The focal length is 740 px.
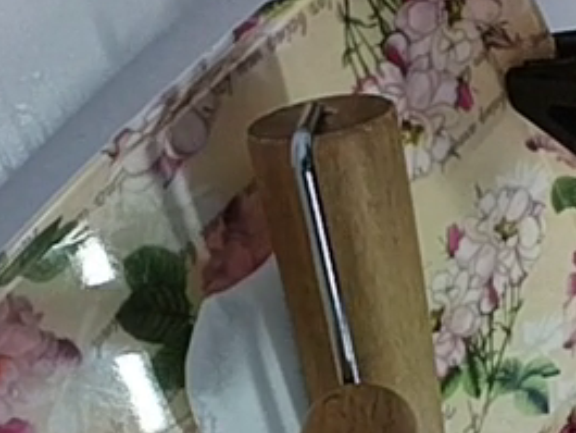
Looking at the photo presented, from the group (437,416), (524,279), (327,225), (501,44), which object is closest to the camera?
(327,225)

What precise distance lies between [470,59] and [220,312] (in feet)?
0.329

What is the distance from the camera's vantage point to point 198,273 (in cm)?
17.0

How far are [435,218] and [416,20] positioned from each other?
0.055 m

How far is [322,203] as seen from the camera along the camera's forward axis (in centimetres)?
13.6

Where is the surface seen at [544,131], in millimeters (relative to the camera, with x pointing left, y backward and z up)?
(-79, -221, 28)

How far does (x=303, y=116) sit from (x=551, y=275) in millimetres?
134

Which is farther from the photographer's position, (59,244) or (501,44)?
(501,44)

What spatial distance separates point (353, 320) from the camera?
5.57 inches

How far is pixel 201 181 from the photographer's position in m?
0.166

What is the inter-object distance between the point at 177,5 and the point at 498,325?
0.460ft

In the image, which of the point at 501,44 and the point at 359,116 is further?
the point at 501,44

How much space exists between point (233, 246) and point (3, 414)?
65mm

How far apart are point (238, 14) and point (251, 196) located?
0.043m

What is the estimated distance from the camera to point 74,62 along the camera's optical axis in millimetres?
149

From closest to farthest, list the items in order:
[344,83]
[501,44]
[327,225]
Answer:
[327,225]
[344,83]
[501,44]

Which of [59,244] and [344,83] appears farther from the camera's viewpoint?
[344,83]

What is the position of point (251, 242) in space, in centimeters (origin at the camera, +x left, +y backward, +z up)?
(0.9, -17.6, -0.6)

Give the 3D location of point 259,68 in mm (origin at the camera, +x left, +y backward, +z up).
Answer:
(7, -169, 34)

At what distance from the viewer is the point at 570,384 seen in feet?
0.849

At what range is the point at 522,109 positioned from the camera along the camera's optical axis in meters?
0.209

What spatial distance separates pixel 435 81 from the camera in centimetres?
19.7

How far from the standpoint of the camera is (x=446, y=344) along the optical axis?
0.216 metres
